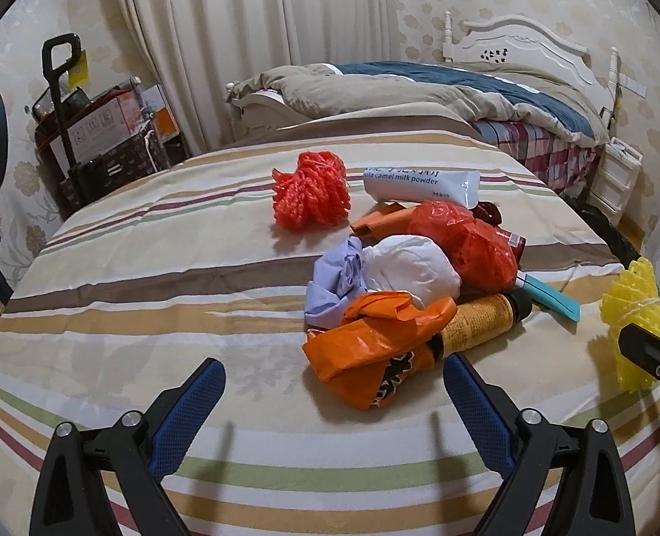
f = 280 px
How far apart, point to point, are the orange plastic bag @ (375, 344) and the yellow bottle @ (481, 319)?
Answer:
Best guess: 2.3in.
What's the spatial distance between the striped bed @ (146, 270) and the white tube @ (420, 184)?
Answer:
That's roughly 9.4in.
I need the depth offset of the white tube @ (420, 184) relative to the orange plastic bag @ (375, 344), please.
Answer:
3.2in.
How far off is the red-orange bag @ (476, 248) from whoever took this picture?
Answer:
5.3in, roughly.
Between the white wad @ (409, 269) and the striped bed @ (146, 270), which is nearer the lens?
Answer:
I'd say the white wad.
